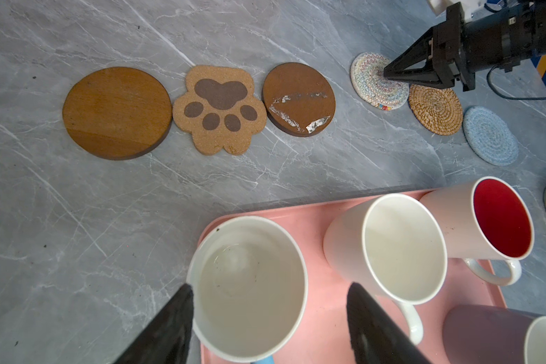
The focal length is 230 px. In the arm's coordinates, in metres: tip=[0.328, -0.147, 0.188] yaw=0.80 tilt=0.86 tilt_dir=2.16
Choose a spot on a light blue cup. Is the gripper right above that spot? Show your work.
Light blue cup: pixel (248, 273)
Where the gripper would land: (230, 276)
Gap right in the image ≈ 0.020 m
Gap up in the image ≈ 0.003 m
Image right, in the arm's axes = (cos(yaw), sin(yaw)) = (cos(0.80), sin(0.80)) = (0.697, 0.717)
Image up, in the arm's axes = (-sin(yaw), cos(yaw)) = (-0.717, 0.697)
Move = gap right × image right + gap up × image up = 0.020 × (0.697, 0.717) + 0.003 × (-0.717, 0.697) = (0.012, 0.016) m
Goal = tip + move = (0.328, -0.147) + (0.012, 0.016) = (0.340, -0.131) m
Length of the move = √(0.012² + 0.016²) = 0.02000 m
Lined up (within 0.02 m)? 0.02000 ≥ 0.02, so no
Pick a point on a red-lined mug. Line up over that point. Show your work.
Red-lined mug: pixel (473, 224)
Where the gripper would land: (230, 276)
Gap right in the image ≈ 0.245 m
Gap up in the image ≈ 0.047 m
Image right, in the arm's axes = (cos(yaw), sin(yaw)) = (cos(0.80), sin(0.80)) = (0.697, 0.717)
Image up, in the arm's axes = (-sin(yaw), cos(yaw)) = (-0.717, 0.697)
Move = gap right × image right + gap up × image up = 0.245 × (0.697, 0.717) + 0.047 × (-0.717, 0.697) = (0.137, 0.208) m
Goal = tip + move = (0.328, -0.147) + (0.137, 0.208) = (0.465, 0.061) m
Length of the move = √(0.137² + 0.208²) = 0.249 m
Lined up already (within 0.02 m)? 0.249 ≥ 0.02, so no
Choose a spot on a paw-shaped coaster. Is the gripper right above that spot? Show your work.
Paw-shaped coaster: pixel (220, 112)
Where the gripper would land: (230, 276)
Gap right in the image ≈ -0.024 m
Gap up in the image ≈ 0.182 m
Image right, in the arm's axes = (cos(yaw), sin(yaw)) = (cos(0.80), sin(0.80)) = (0.697, 0.717)
Image up, in the arm's axes = (-sin(yaw), cos(yaw)) = (-0.717, 0.697)
Move = gap right × image right + gap up × image up = -0.024 × (0.697, 0.717) + 0.182 × (-0.717, 0.697) = (-0.147, 0.110) m
Goal = tip + move = (0.328, -0.147) + (-0.147, 0.110) = (0.181, -0.037) m
Length of the move = √((-0.147)² + 0.110²) = 0.184 m
Lined up (within 0.02 m)? 0.184 ≥ 0.02, so no
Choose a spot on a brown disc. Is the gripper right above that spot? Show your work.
Brown disc: pixel (115, 113)
Where the gripper would land: (230, 276)
Gap right in the image ≈ -0.139 m
Gap up in the image ≈ 0.162 m
Image right, in the arm's axes = (cos(yaw), sin(yaw)) = (cos(0.80), sin(0.80)) = (0.697, 0.717)
Image up, in the arm's axes = (-sin(yaw), cos(yaw)) = (-0.717, 0.697)
Move = gap right × image right + gap up × image up = -0.139 × (0.697, 0.717) + 0.162 × (-0.717, 0.697) = (-0.213, 0.013) m
Goal = tip + move = (0.328, -0.147) + (-0.213, 0.013) = (0.115, -0.134) m
Length of the move = √((-0.213)² + 0.013²) = 0.213 m
Lined up (within 0.02 m)? 0.213 ≥ 0.02, so no
